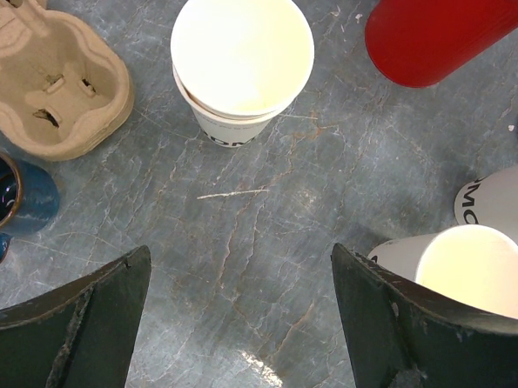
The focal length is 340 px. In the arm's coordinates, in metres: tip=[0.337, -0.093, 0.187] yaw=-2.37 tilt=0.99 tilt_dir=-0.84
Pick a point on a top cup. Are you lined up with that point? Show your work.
Top cup: at (244, 54)
Going straight down, the gripper lands at: (232, 249)
Gap right in the image ≈ 0.005 m
Gap up in the image ≈ 0.125 m
Image right, in the arm's axes = (cos(yaw), sin(yaw)) = (cos(-2.37), sin(-2.37)) = (-0.717, -0.697)
Image up, in the arm's axes = (-sin(yaw), cos(yaw)) = (0.697, -0.717)
Move = gap right × image right + gap up × image up = 0.005 × (-0.717, -0.697) + 0.125 × (0.697, -0.717) = (0.084, -0.093) m
New position = tip + move = (0.337, -0.093) + (0.084, -0.093) = (0.421, -0.186) m
Length of the move = √(0.084² + (-0.093)²) = 0.125 m
Lined up (within 0.02 m)? 0.125 ≥ 0.02, so no
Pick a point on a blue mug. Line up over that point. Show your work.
Blue mug: at (27, 204)
Going straight down, the gripper lands at: (232, 249)
Gap right in the image ≈ -0.150 m
Gap up in the image ≈ 0.033 m
Image right, in the arm's axes = (cos(yaw), sin(yaw)) = (cos(-2.37), sin(-2.37)) = (-0.717, -0.697)
Image up, in the arm's axes = (-sin(yaw), cos(yaw)) = (0.697, -0.717)
Move = gap right × image right + gap up × image up = -0.150 × (-0.717, -0.697) + 0.033 × (0.697, -0.717) = (0.131, 0.081) m
New position = tip + move = (0.337, -0.093) + (0.131, 0.081) = (0.468, -0.012) m
Length of the move = √(0.131² + 0.081²) = 0.154 m
Lined up to begin with (within 0.02 m)? 0.154 ≥ 0.02, so no
